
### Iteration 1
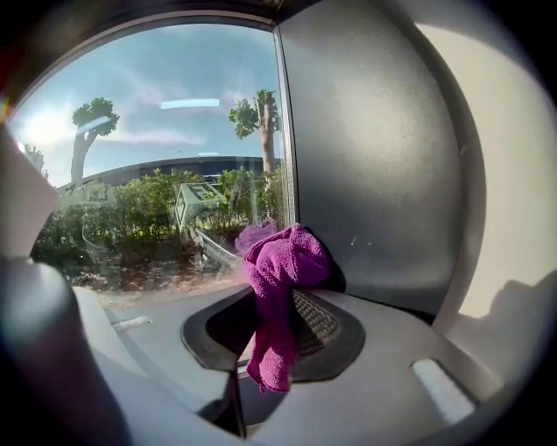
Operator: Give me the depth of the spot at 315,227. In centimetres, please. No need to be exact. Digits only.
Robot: 10
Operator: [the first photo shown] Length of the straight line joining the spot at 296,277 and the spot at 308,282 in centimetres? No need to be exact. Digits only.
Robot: 1

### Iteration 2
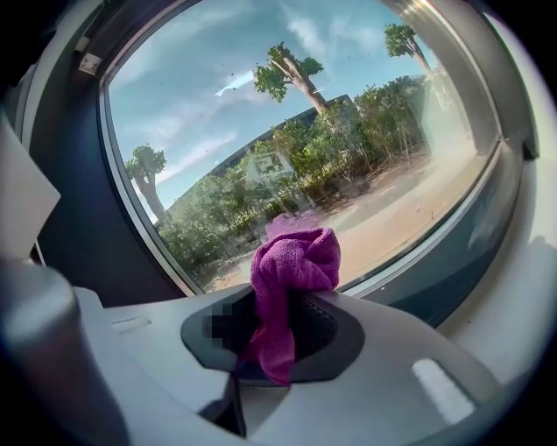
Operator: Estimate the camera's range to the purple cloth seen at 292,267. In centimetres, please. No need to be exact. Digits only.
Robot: 9
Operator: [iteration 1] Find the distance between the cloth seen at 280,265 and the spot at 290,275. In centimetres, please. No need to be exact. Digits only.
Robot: 1
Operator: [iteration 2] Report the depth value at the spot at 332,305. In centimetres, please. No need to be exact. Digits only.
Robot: 6
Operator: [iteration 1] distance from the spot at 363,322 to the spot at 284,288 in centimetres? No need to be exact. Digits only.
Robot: 6
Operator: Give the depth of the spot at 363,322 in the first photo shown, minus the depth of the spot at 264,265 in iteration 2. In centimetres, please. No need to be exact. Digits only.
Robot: -4
